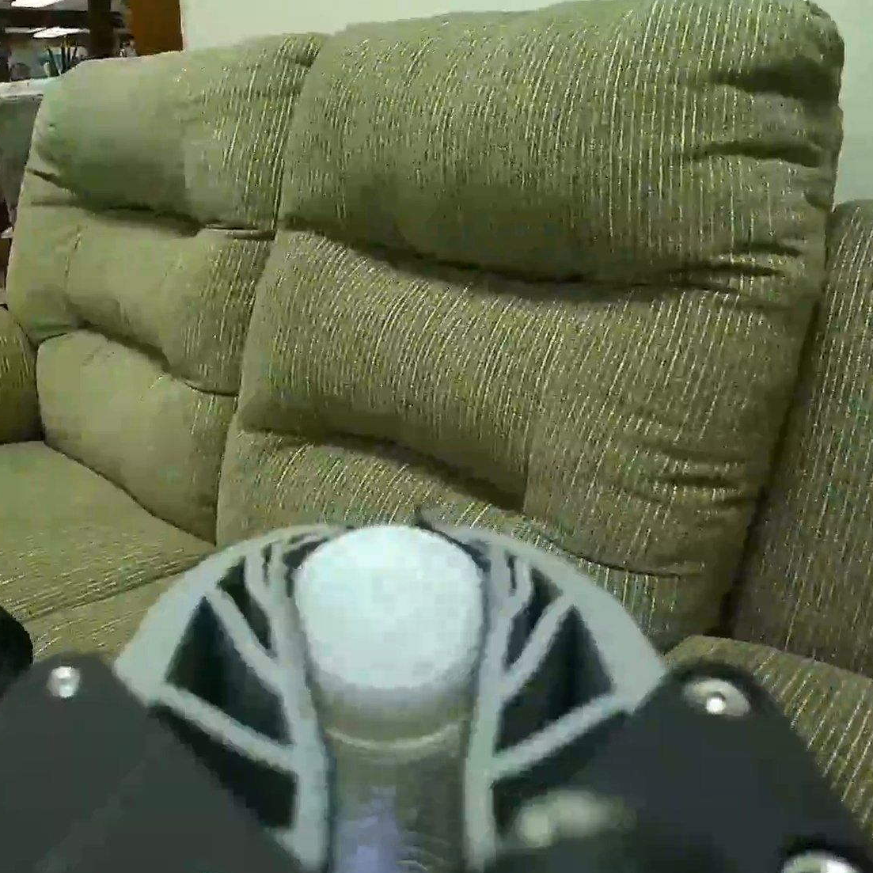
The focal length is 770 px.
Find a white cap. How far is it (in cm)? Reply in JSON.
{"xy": [392, 609], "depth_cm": 9.9}
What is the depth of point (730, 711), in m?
0.074
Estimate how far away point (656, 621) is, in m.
0.583
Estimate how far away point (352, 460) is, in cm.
81.2
